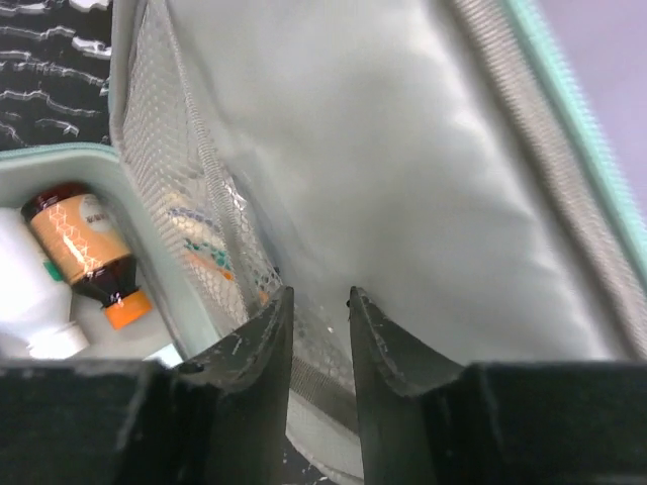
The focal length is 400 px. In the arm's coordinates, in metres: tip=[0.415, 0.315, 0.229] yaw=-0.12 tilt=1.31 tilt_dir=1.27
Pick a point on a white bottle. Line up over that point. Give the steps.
White bottle: pixel (34, 293)
Going straight down, the gripper lands at: (322, 298)
Gap right in the image ~ -0.097 m
Gap up in the image ~ 0.025 m
Image right, in the arm's axes = (cos(yaw), sin(yaw)) = (cos(-0.12), sin(-0.12)) = (0.993, -0.120)
Image up, in the arm's axes = (-sin(yaw), cos(yaw)) = (0.120, 0.993)
Move = gap right * image right + gap up * image up = -0.097 * (0.993, -0.120) + 0.025 * (0.120, 0.993) = (-0.093, 0.036) m
Target = tip + move = (0.415, 0.315) + (-0.093, 0.036) = (0.322, 0.351) m
Distance to move = sqrt((-0.093)**2 + 0.036**2) = 0.100 m
Lined up before the move (within 0.02 m)? 0.100 >= 0.02, so no
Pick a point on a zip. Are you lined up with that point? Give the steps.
Zip: pixel (516, 50)
Going straight down, the gripper lands at: (322, 298)
Gap right in the image ~ -0.020 m, ignoring height (the point only appears right of the landing spot because of the viewpoint)
Gap up in the image ~ 0.024 m
Image right, in the arm's axes = (cos(yaw), sin(yaw)) = (cos(-0.12), sin(-0.12)) = (0.993, -0.120)
Image up, in the arm's axes = (-sin(yaw), cos(yaw)) = (0.120, 0.993)
Move = gap right * image right + gap up * image up = -0.020 * (0.993, -0.120) + 0.024 * (0.120, 0.993) = (-0.017, 0.026) m
Target = tip + move = (0.415, 0.315) + (-0.017, 0.026) = (0.398, 0.341) m
Distance to move = sqrt((-0.017)**2 + 0.026**2) = 0.031 m
Lined up (within 0.02 m)? 0.031 >= 0.02, so no
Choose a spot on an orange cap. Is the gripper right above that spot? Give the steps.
Orange cap: pixel (135, 305)
Going straight down, the gripper lands at: (322, 298)
Gap right in the image ~ -0.039 m
Gap up in the image ~ 0.026 m
Image right, in the arm's axes = (cos(yaw), sin(yaw)) = (cos(-0.12), sin(-0.12)) = (0.993, -0.120)
Image up, in the arm's axes = (-sin(yaw), cos(yaw)) = (0.120, 0.993)
Move = gap right * image right + gap up * image up = -0.039 * (0.993, -0.120) + 0.026 * (0.120, 0.993) = (-0.036, 0.030) m
Target = tip + move = (0.415, 0.315) + (-0.036, 0.030) = (0.379, 0.345) m
Distance to move = sqrt((-0.036)**2 + 0.030**2) = 0.047 m
Lined up (within 0.02 m)? 0.047 >= 0.02, so no
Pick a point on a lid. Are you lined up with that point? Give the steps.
Lid: pixel (66, 343)
Going straight down, the gripper lands at: (322, 298)
Gap right in the image ~ -0.075 m
Gap up in the image ~ -0.002 m
Image right, in the arm's axes = (cos(yaw), sin(yaw)) = (cos(-0.12), sin(-0.12)) = (0.993, -0.120)
Image up, in the arm's axes = (-sin(yaw), cos(yaw)) = (0.120, 0.993)
Move = gap right * image right + gap up * image up = -0.075 * (0.993, -0.120) + (-0.002) * (0.120, 0.993) = (-0.075, 0.007) m
Target = tip + move = (0.415, 0.315) + (-0.075, 0.007) = (0.340, 0.322) m
Distance to move = sqrt((-0.075)**2 + 0.007**2) = 0.075 m
Lined up (within 0.02 m)? 0.075 >= 0.02, so no
